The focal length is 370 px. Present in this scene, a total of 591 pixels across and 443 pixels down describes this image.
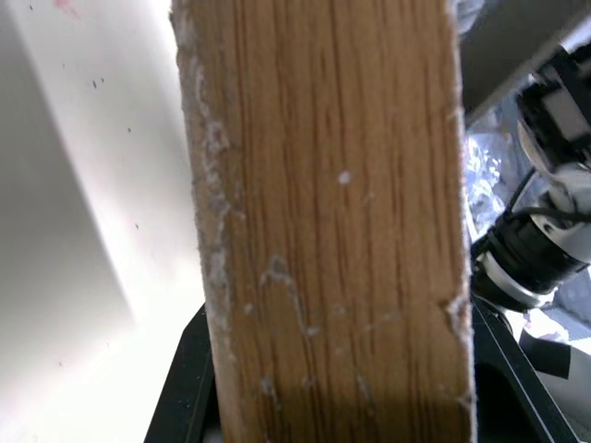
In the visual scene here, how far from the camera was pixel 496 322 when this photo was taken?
0.245ft

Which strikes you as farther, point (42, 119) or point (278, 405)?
point (42, 119)

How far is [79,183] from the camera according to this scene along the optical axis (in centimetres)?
14.6

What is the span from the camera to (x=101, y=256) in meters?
0.146

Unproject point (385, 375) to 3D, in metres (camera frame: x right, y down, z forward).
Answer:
(0.014, 0.023, 0.055)

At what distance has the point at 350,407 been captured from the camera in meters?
0.056

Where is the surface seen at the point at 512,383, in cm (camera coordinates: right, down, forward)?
(3.8, 2.8, 6.3)

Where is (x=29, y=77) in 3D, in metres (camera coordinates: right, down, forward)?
(-0.101, -0.055, 0.136)

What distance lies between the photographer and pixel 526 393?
62mm

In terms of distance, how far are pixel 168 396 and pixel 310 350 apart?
28 mm

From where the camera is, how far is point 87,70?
0.164 meters

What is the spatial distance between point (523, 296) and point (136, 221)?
10.92 inches

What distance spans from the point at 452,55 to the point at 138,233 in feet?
0.502

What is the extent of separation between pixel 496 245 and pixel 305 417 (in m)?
0.277

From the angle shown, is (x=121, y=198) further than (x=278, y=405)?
Yes

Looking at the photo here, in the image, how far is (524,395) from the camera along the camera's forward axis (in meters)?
0.062

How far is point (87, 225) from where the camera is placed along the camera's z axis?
5.67 inches

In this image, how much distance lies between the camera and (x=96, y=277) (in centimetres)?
14.2

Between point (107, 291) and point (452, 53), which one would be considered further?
point (107, 291)

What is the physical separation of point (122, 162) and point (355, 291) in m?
0.152
